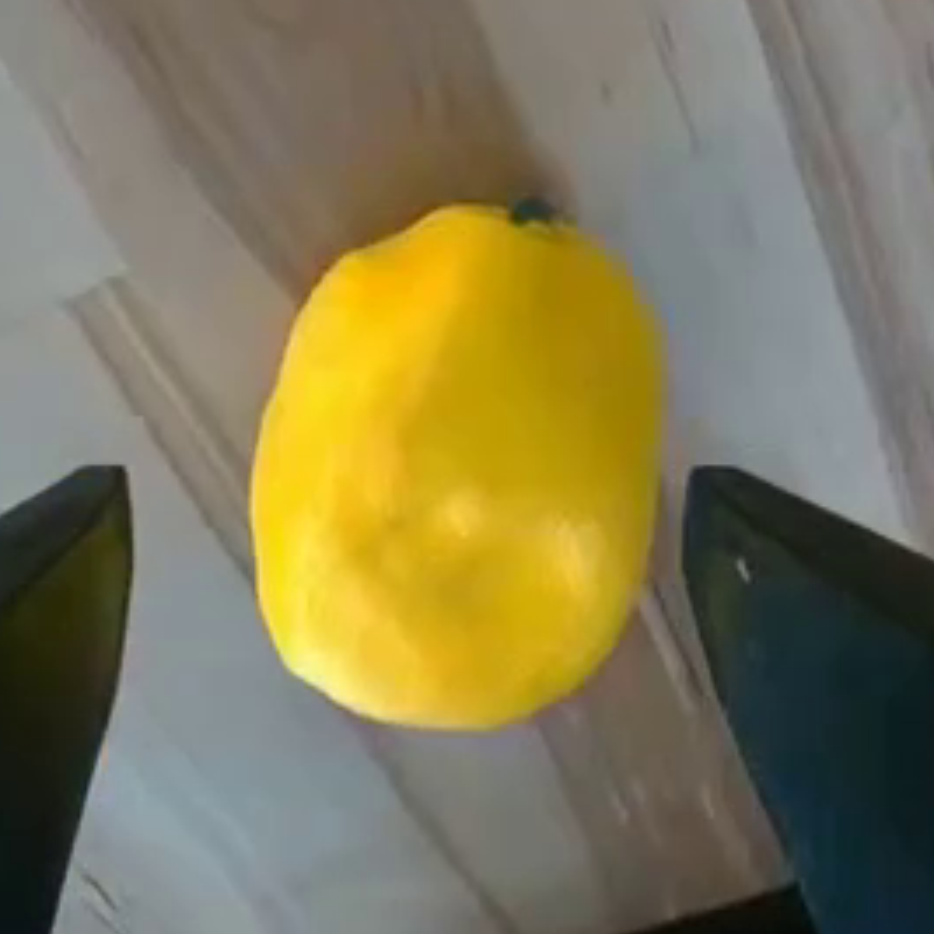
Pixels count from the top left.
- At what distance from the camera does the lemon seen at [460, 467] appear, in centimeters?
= 12.2
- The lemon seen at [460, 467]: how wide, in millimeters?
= 47
